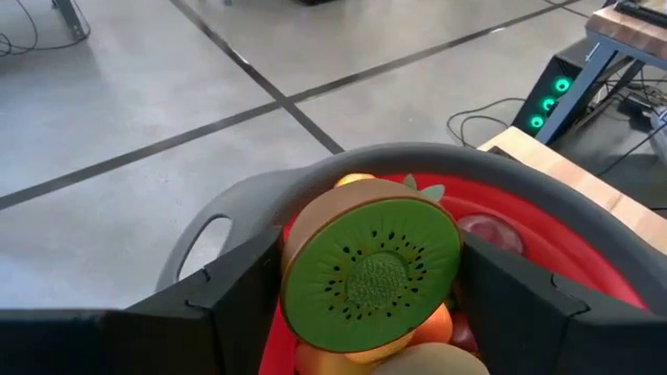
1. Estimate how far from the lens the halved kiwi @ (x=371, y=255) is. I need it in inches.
3.2 inches
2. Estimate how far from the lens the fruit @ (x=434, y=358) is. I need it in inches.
4.5 inches
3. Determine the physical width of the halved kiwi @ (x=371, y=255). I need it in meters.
0.047 meters
